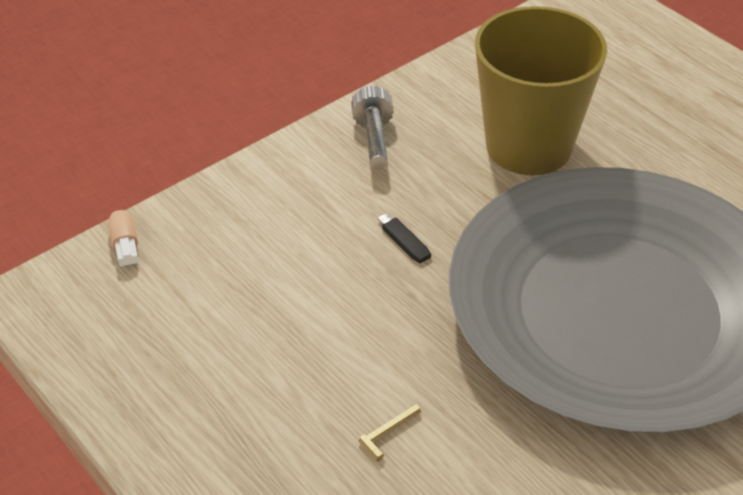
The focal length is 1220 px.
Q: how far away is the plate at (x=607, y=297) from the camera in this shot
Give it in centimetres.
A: about 72 cm
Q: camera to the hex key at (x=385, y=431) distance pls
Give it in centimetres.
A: about 66 cm
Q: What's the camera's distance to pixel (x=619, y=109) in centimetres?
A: about 85 cm
